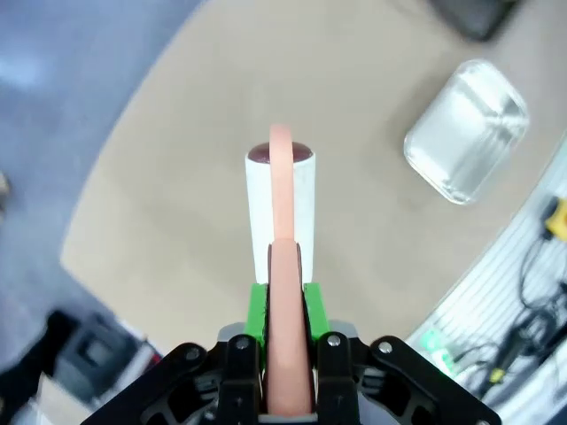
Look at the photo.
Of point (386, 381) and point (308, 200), point (308, 200) is lower.
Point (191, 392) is thirty-eight centimetres above the table.
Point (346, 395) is thirty-eight centimetres above the table.
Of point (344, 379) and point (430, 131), point (344, 379) is higher.
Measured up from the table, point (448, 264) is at zero centimetres.
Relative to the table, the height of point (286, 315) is thirty-four centimetres.
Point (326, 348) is thirty-six centimetres above the table.
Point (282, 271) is thirty-two centimetres above the table.
